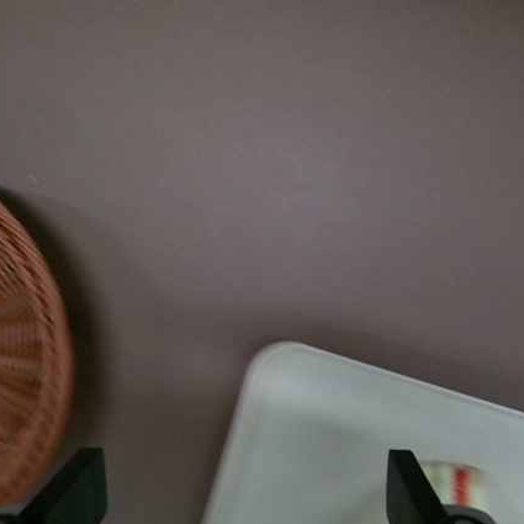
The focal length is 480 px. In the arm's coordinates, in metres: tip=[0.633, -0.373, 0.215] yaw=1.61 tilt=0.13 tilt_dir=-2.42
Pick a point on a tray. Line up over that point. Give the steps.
Tray: at (319, 469)
Where the gripper would land: (290, 351)
Error right in the image ~ 0.022 m
Error up in the image ~ -0.095 m
Image right, in the arm's axes = (cos(yaw), sin(yaw)) = (cos(1.61), sin(1.61)) = (-0.039, 0.999)
Image up, in the arm's axes = (-sin(yaw), cos(yaw)) = (-0.999, -0.039)
Move = error right * image right + error up * image up = 0.022 * (-0.039, 0.999) + (-0.095) * (-0.999, -0.039) = (0.094, 0.026) m
Target = tip + move = (0.633, -0.373) + (0.094, 0.026) = (0.727, -0.347) m
Distance to move = sqrt(0.094**2 + 0.026**2) = 0.098 m
Lined up to begin with (within 0.02 m)? 0.098 >= 0.02, so no
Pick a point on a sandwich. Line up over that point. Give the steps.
Sandwich: at (465, 480)
Where the gripper would land: (290, 351)
Error right in the image ~ 0.133 m
Error up in the image ~ -0.097 m
Image right, in the arm's axes = (cos(yaw), sin(yaw)) = (cos(1.61), sin(1.61)) = (-0.039, 0.999)
Image up, in the arm's axes = (-sin(yaw), cos(yaw)) = (-0.999, -0.039)
Move = error right * image right + error up * image up = 0.133 * (-0.039, 0.999) + (-0.097) * (-0.999, -0.039) = (0.092, 0.137) m
Target = tip + move = (0.633, -0.373) + (0.092, 0.137) = (0.725, -0.236) m
Distance to move = sqrt(0.092**2 + 0.137**2) = 0.165 m
Lined up to begin with (within 0.02 m)? 0.165 >= 0.02, so no
